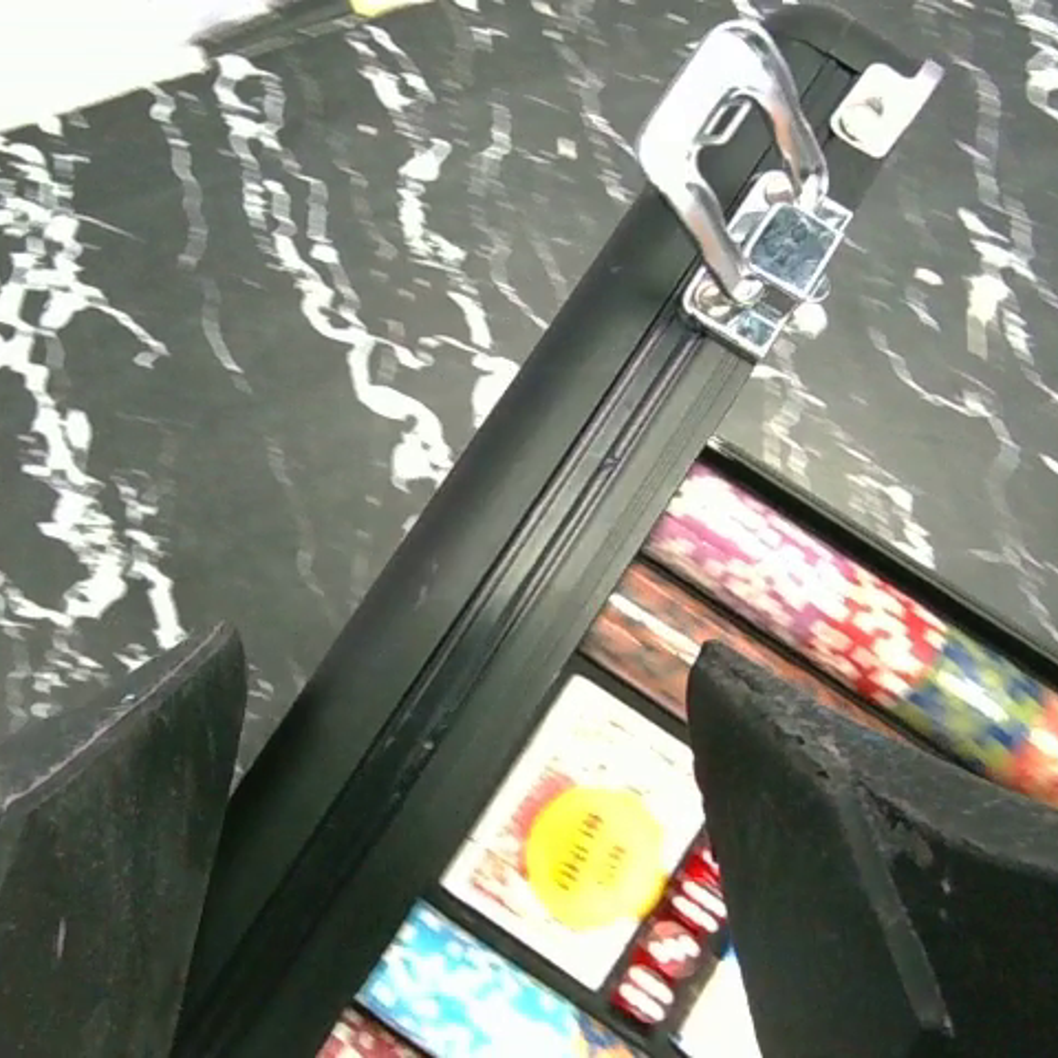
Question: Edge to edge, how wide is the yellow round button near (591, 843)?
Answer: 1.9 in.

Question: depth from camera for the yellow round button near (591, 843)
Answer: 13.1 in.

